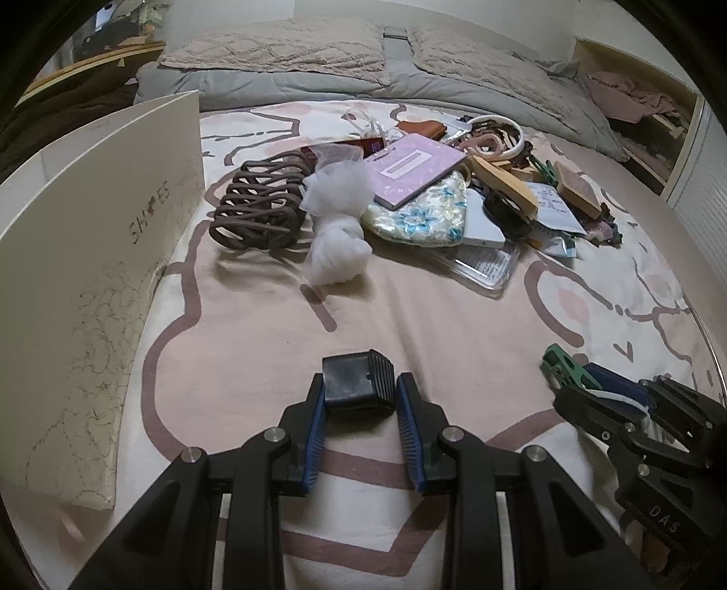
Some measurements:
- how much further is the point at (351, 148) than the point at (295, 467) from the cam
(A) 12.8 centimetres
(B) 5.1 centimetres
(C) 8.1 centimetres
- (C) 8.1 centimetres
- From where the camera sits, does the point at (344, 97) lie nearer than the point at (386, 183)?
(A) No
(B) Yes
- (A) No
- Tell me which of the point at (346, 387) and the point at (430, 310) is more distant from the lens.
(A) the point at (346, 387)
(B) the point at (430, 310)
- (B) the point at (430, 310)
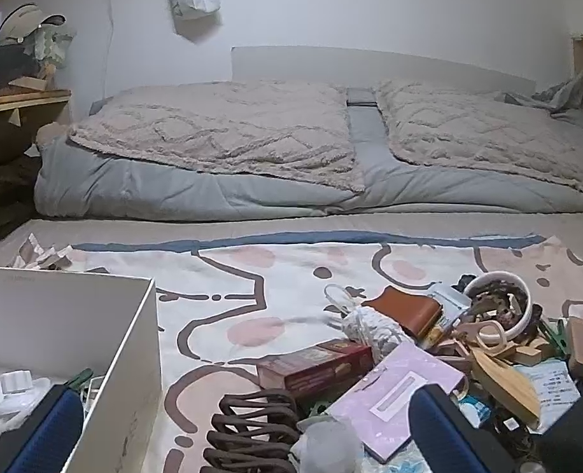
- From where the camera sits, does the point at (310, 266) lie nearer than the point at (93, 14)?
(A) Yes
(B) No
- (A) Yes
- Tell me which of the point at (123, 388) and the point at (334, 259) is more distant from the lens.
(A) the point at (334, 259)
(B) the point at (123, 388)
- (A) the point at (334, 259)
